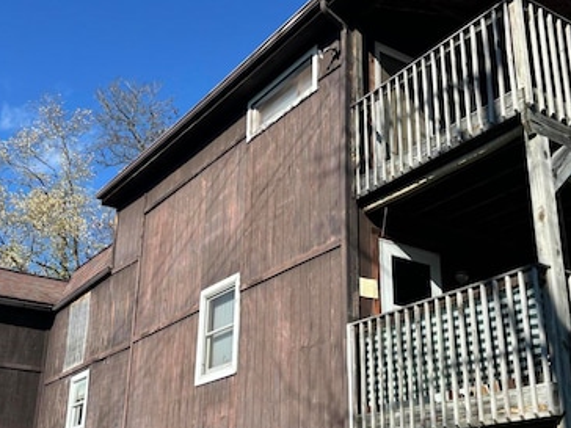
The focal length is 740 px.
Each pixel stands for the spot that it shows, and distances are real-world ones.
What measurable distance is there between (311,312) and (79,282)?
1011 centimetres

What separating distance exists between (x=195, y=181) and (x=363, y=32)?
440 centimetres

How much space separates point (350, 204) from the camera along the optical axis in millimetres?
9019

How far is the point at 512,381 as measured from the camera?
6.89 m

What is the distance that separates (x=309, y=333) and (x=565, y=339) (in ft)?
11.6

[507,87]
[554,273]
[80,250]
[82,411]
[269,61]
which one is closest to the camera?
[554,273]

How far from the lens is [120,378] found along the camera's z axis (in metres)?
13.9

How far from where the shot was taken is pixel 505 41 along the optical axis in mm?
7539

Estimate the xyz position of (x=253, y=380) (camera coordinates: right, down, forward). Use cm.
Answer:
(-43, 223, 990)

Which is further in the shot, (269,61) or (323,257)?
(269,61)

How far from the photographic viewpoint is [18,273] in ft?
66.7

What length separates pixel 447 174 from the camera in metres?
8.20

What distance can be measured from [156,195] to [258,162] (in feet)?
12.8

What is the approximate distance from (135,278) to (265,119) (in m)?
4.75

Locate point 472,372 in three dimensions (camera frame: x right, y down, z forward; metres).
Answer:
(1.79, 1.51, 7.00)

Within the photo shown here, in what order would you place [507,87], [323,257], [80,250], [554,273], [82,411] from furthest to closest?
[80,250], [82,411], [323,257], [507,87], [554,273]

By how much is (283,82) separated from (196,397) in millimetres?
4917

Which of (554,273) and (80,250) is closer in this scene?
(554,273)

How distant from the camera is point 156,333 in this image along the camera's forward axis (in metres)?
12.9

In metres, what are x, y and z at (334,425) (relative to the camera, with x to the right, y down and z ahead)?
(0.55, 2.36, 8.18)

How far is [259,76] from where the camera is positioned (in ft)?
37.6

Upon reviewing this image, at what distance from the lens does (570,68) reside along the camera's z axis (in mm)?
7749

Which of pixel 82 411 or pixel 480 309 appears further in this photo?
pixel 82 411
